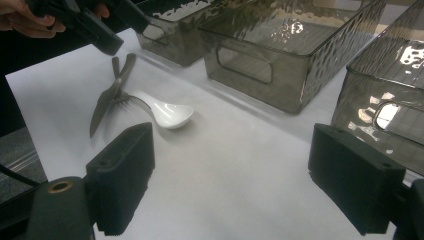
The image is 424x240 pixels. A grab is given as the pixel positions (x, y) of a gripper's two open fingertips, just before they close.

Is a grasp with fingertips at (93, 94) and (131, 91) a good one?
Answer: Yes

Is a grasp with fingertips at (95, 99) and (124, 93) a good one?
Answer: Yes

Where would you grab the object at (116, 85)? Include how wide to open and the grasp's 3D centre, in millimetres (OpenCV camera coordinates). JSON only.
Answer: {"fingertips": [[93, 100], [126, 93]], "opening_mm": 51, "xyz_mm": [-151, -34, 323]}

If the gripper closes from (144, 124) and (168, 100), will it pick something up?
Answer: Yes

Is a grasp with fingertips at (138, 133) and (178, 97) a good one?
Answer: Yes

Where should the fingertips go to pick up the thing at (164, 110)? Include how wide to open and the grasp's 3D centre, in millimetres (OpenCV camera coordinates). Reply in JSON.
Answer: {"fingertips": [[144, 121], [167, 100]], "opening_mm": 44, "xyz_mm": [-72, -12, 286]}

